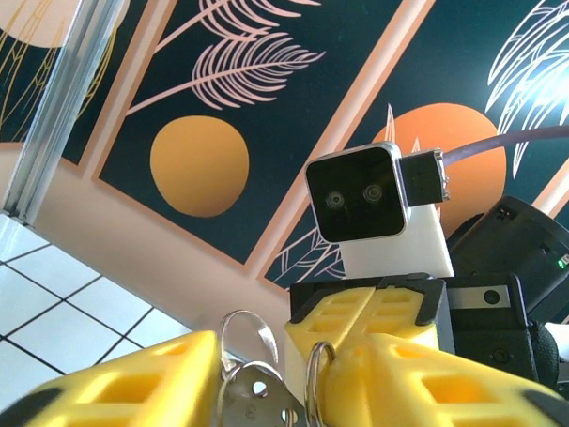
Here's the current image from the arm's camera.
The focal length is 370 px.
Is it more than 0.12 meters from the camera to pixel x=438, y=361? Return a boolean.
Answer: False
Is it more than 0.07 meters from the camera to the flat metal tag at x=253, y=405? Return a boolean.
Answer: True
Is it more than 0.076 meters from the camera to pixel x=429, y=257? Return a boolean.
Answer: True
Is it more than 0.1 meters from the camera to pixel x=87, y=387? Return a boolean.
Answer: False
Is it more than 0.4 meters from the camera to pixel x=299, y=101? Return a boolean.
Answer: True
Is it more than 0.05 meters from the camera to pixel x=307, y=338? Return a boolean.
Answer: True
